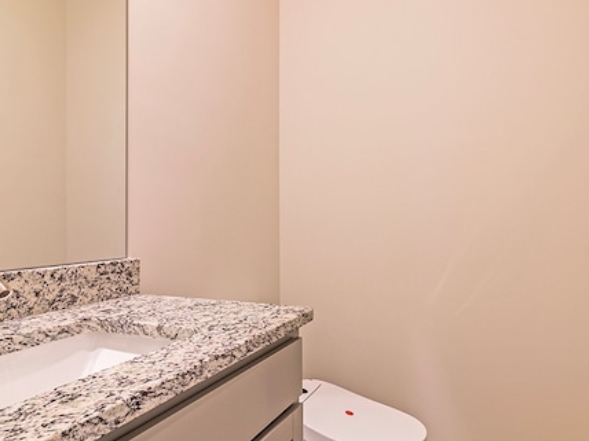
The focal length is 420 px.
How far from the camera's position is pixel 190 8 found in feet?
4.84

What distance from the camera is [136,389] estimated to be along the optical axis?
21.6 inches

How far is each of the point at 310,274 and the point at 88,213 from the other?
1.09 meters

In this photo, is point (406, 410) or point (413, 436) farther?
point (406, 410)

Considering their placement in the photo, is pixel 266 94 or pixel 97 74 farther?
pixel 266 94

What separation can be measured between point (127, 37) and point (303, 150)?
953 mm

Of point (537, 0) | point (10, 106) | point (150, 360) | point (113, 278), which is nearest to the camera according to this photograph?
point (150, 360)

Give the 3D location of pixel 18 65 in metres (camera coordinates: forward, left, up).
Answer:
(1.00, 0.61, 0.35)

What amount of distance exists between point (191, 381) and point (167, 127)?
932 millimetres

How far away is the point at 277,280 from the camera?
2.04m

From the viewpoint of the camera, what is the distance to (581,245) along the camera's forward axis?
1539mm

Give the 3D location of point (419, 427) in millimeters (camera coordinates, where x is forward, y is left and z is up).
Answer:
(1377, -421, -700)

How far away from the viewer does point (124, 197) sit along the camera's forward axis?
1224 millimetres

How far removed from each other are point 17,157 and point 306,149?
1242 millimetres

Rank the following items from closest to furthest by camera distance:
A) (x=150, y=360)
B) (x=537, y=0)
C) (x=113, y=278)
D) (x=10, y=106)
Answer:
(x=150, y=360)
(x=10, y=106)
(x=113, y=278)
(x=537, y=0)

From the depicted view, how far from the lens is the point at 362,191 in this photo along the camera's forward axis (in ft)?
6.19

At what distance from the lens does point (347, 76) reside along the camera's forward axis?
1.93 m

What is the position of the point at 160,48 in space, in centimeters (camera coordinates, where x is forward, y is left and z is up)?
(134, 41, 53)

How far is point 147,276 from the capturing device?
1.26 m

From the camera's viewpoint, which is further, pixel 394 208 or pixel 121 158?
pixel 394 208

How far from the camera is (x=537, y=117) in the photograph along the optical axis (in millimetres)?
1605

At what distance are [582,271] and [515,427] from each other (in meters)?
0.68

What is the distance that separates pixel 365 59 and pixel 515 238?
1.01 meters
